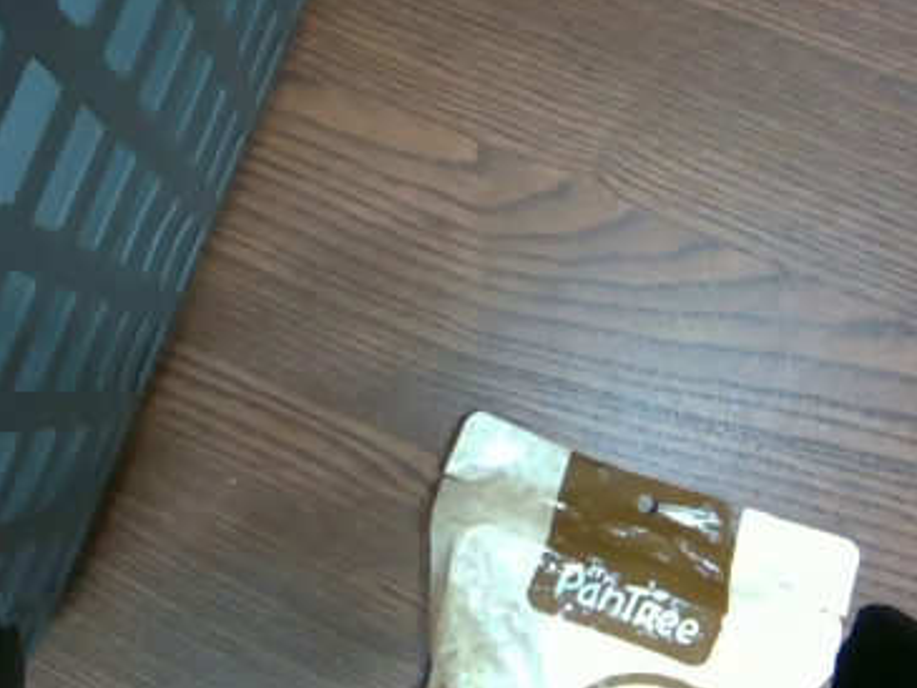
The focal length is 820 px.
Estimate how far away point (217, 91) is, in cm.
25.7
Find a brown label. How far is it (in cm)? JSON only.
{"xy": [634, 573], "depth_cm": 30.2}
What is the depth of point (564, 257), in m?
0.328
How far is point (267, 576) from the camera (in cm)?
32.5
